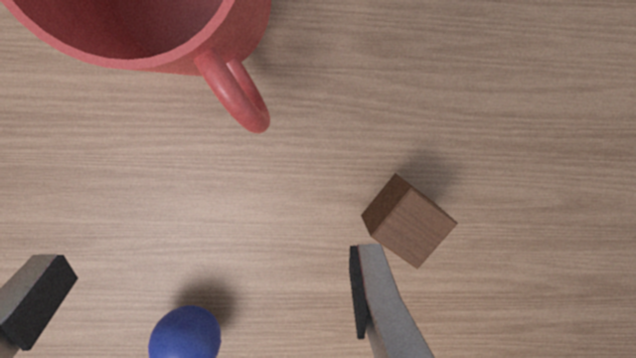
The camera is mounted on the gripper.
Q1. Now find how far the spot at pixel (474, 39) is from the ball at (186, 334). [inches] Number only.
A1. 9.3

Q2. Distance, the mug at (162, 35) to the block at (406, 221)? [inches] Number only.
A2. 6.5

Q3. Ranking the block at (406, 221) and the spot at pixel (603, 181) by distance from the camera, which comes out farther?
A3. spot at pixel (603, 181)

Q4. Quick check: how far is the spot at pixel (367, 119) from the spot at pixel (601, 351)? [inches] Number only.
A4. 10.0

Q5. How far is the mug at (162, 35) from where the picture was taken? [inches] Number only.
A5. 7.4

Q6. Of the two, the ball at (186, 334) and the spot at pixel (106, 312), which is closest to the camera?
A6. ball at (186, 334)

